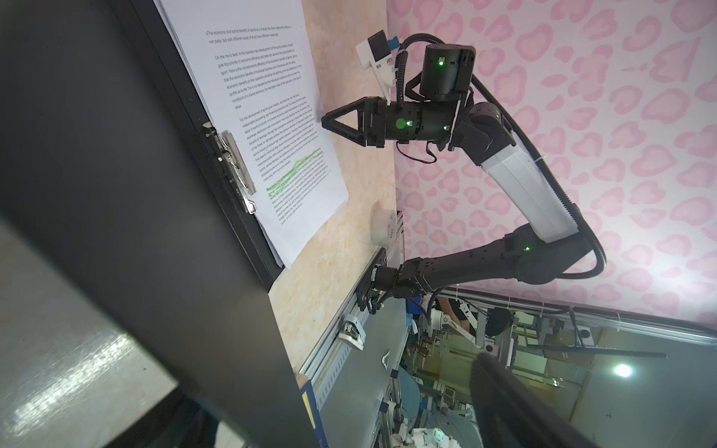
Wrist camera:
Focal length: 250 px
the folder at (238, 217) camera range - 29.5 cm.
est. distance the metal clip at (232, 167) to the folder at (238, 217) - 5.4 cm.
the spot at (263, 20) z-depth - 31.0 cm.
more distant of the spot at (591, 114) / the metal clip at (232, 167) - The spot at (591, 114).
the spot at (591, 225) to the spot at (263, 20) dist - 93.3 cm.
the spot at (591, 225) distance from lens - 72.1 cm.
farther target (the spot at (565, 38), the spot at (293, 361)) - The spot at (565, 38).
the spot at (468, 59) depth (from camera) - 33.9 cm.
